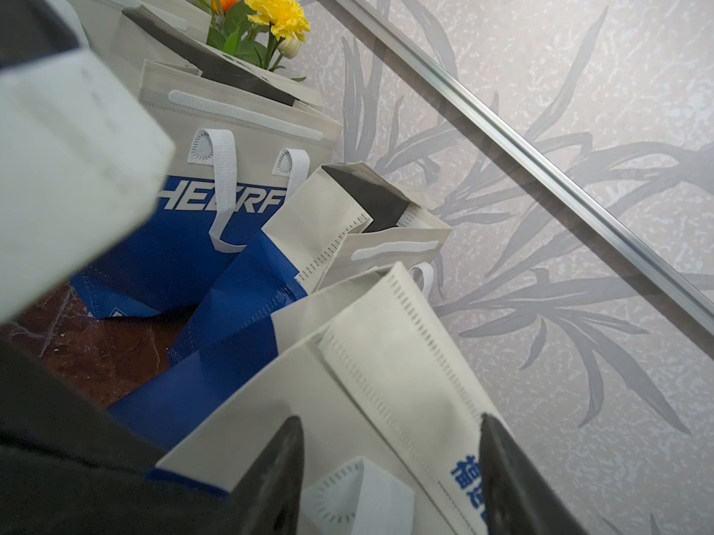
The forward offset of the white strap at (422, 267) from the gripper's fingertips along the gripper's pointing direction is 0.233 metres.
With respect to the gripper tips, the lateral displacement of the white strap at (422, 267) is 0.031 metres right.
